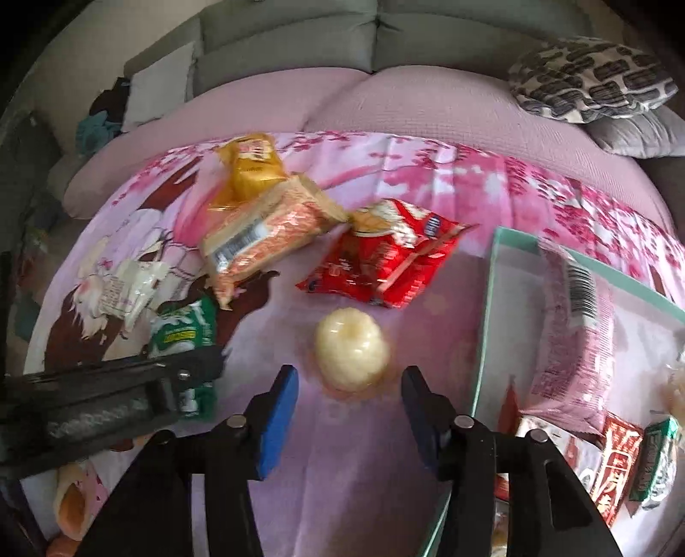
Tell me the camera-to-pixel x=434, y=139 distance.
25.3 cm

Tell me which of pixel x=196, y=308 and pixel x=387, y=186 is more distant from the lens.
pixel x=387, y=186

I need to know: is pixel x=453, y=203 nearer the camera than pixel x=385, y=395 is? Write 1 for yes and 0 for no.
0

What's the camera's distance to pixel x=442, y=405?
8.5 cm

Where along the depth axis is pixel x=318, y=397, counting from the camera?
12.9 cm

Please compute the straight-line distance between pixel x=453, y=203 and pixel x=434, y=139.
13.0 cm

